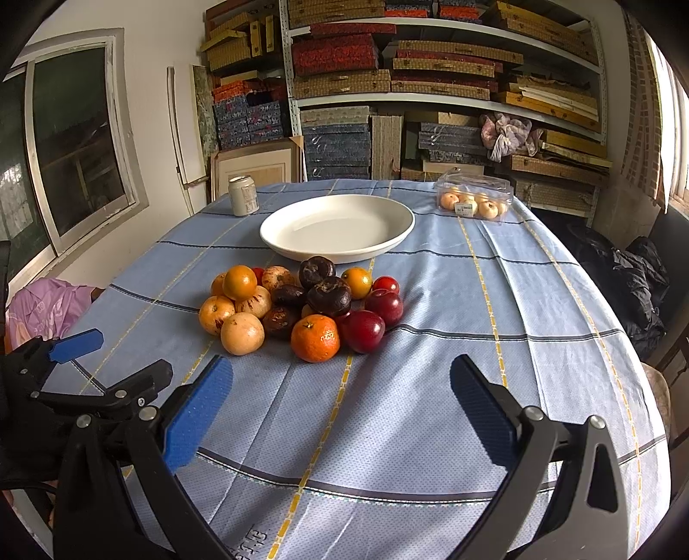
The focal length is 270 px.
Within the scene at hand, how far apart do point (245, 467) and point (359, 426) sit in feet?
0.316

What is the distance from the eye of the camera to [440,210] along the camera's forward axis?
528 mm

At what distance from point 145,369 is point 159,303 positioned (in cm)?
27.3

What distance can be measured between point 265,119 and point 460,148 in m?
1.177

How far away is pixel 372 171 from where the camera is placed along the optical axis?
1.423 m

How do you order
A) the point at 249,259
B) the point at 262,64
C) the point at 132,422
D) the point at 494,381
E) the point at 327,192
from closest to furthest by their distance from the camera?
the point at 132,422, the point at 494,381, the point at 249,259, the point at 327,192, the point at 262,64

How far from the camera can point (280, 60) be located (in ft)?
4.033

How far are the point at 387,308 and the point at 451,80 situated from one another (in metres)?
1.434

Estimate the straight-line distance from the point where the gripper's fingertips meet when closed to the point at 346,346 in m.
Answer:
0.131

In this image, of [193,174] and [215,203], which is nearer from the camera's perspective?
[215,203]

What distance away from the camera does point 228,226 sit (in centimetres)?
54.5

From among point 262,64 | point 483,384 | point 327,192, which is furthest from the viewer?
point 262,64

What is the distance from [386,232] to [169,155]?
4.937 ft

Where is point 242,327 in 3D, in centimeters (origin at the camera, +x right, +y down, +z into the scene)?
(-9.5, 4.3, 24.3)

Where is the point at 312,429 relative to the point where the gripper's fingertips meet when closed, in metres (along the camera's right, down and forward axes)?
(-0.023, 0.080, 0.059)

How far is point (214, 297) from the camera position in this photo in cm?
27.9

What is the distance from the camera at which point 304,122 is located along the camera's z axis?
4.350 ft

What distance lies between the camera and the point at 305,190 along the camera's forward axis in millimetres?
704

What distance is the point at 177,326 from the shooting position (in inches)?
11.61

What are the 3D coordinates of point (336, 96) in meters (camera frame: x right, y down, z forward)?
(-0.023, -1.013, 1.175)

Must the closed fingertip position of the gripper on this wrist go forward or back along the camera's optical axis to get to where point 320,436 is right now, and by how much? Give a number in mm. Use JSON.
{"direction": "forward", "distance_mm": 53}

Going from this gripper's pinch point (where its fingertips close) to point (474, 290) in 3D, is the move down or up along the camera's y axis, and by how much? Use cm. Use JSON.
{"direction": "up", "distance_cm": 2.8}

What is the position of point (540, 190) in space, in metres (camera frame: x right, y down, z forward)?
(1.089, -0.509, 1.067)

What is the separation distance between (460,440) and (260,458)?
6.13 inches

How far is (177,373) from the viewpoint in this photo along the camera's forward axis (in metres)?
0.234

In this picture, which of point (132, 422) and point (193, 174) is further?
point (193, 174)

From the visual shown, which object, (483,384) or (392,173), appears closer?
(483,384)
